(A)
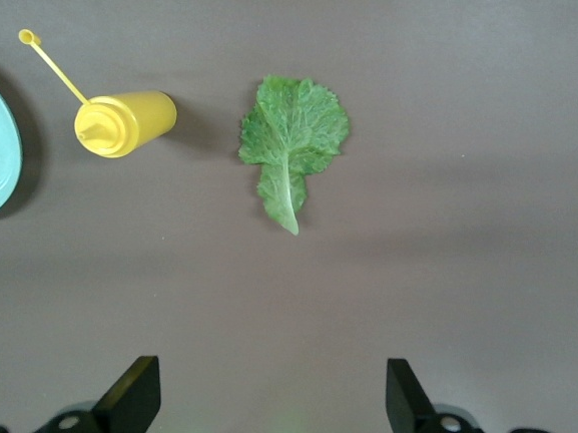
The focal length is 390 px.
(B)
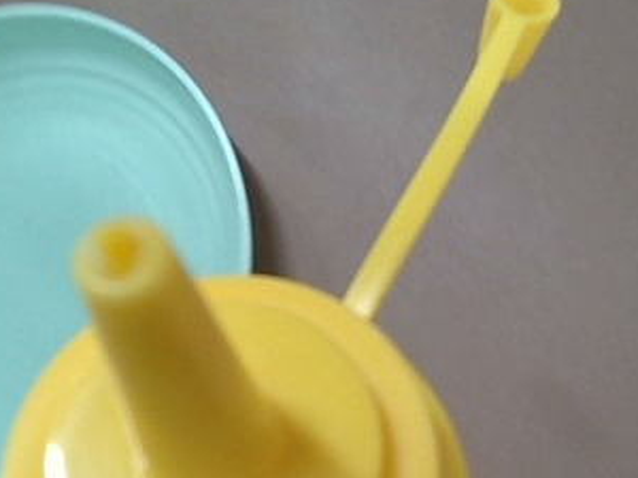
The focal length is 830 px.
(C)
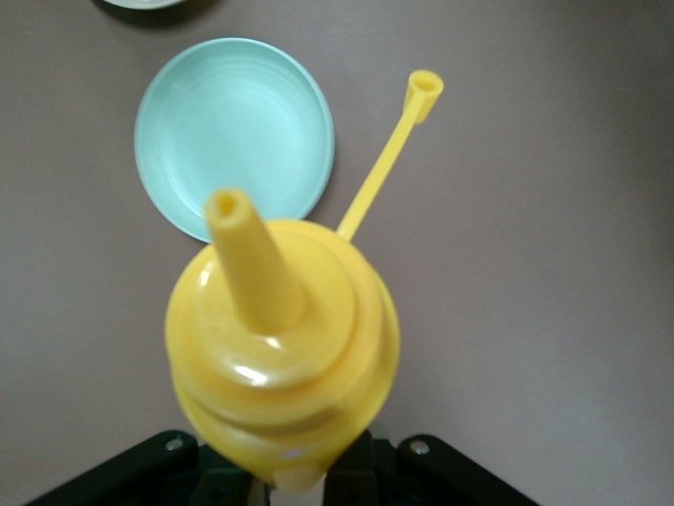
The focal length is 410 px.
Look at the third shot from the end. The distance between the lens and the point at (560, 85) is 17.1 inches.
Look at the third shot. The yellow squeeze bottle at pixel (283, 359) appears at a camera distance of 3.0 inches.
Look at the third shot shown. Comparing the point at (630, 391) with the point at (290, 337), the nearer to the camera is the point at (290, 337).
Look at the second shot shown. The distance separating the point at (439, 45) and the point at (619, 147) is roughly 2.9 inches.
